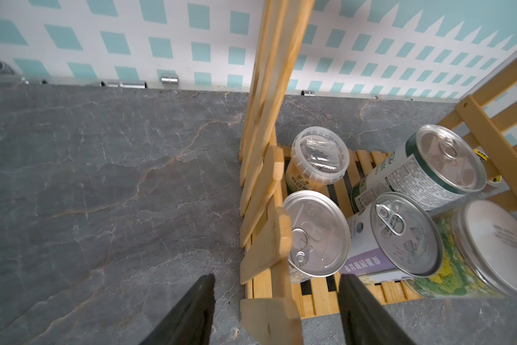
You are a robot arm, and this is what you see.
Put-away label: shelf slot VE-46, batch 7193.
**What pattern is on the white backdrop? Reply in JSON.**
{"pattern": "rows of teal four-sided shapes"}

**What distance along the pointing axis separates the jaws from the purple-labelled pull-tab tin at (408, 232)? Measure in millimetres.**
84 millimetres

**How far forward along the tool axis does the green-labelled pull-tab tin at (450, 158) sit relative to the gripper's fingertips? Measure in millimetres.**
123 millimetres

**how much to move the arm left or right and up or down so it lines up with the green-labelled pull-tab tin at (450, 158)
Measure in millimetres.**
right: 177 millimetres, then up: 10 millimetres

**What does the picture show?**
A slatted wooden rack holding tins and other round containers stands on a dark grey, marble-look surface.

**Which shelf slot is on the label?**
Slot VE-46

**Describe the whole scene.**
A light wooden rack with slats stands on a grey veined surface, filled with several tins and a small clear-lidded tub. Behind it is a white backdrop with teal shapes. Two dark gripper fingers reach in from the bottom edge.

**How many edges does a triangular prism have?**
Nine edges

